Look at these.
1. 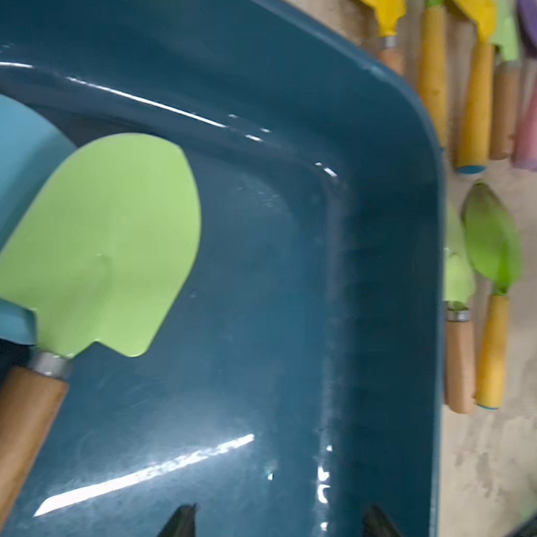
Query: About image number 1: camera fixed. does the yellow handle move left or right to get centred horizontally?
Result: Left.
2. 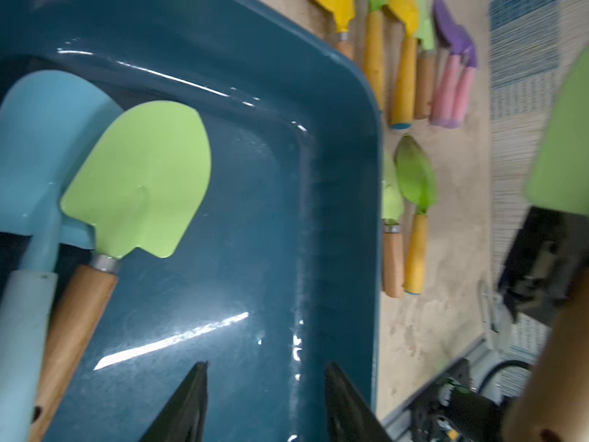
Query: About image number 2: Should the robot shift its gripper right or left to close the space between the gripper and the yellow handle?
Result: Right.
